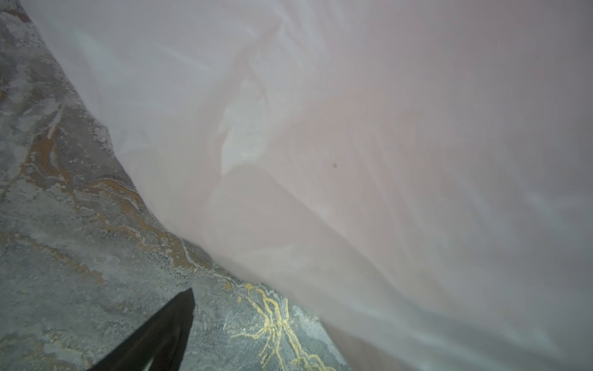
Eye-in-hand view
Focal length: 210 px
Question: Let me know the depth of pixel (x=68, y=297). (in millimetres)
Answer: 131 millimetres

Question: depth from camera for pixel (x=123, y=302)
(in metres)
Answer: 0.139 metres

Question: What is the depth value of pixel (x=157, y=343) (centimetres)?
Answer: 6.9 centimetres

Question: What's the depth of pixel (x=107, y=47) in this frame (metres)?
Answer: 0.144 metres

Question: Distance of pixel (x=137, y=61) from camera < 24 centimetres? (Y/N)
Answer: Y

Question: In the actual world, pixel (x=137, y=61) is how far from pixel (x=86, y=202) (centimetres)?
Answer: 9.7 centimetres

